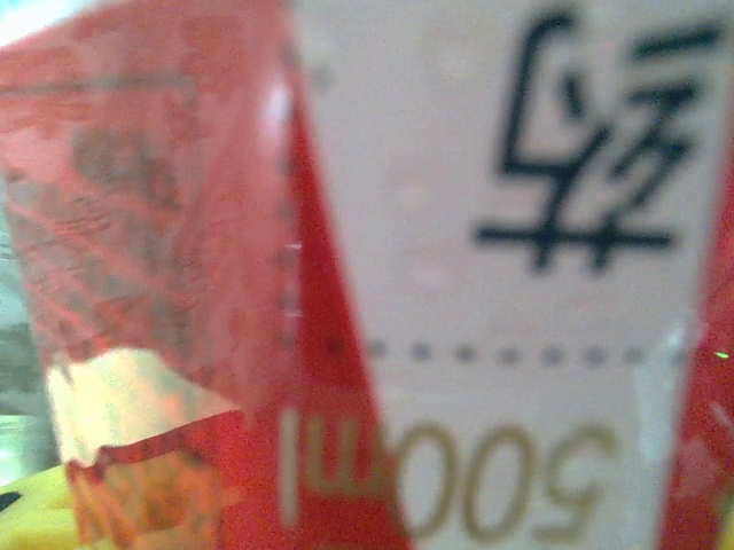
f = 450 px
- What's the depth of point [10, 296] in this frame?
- 0.375 meters.
